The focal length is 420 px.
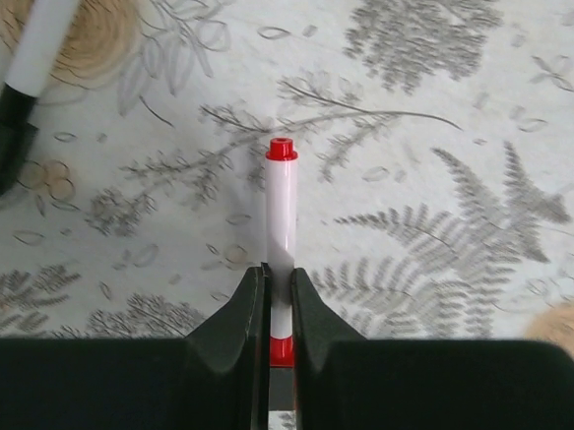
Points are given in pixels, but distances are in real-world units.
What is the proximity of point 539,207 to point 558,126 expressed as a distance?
3.2 centimetres

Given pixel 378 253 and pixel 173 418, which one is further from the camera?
pixel 378 253

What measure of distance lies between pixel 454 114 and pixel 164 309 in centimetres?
12.8

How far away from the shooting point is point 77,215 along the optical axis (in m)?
0.14

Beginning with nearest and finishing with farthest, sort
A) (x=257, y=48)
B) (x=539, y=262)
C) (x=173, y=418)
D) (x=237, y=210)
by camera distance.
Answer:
(x=173, y=418), (x=257, y=48), (x=237, y=210), (x=539, y=262)

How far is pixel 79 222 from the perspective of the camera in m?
0.14

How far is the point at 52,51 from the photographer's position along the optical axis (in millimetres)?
117

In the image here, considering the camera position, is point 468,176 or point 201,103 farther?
point 468,176

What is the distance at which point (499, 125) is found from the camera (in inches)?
5.96

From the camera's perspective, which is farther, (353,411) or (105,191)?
(105,191)

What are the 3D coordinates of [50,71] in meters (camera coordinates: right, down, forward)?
(-0.070, -0.042, 0.124)

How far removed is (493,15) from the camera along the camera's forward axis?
0.14 metres

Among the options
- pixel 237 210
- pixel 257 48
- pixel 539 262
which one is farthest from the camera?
pixel 539 262

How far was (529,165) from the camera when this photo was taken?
0.524 feet

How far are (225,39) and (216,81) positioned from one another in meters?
0.01

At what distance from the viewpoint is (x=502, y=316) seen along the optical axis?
0.618 feet

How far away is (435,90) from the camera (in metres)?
0.14

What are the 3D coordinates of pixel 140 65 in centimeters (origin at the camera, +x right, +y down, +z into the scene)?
(-4.4, -4.5, 12.7)

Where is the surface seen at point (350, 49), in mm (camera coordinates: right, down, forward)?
(20, -52, 134)

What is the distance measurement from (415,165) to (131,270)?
0.361 ft

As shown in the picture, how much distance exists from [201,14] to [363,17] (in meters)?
0.05

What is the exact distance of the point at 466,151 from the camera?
0.15 m

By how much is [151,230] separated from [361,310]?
3.55 inches
